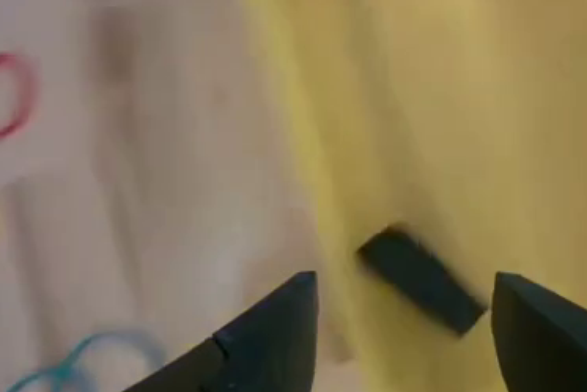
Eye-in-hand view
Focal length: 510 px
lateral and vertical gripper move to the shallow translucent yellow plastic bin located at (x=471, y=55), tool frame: right by 37 millimetres, up by 40 millimetres
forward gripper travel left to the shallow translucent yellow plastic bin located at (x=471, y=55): 145 millimetres
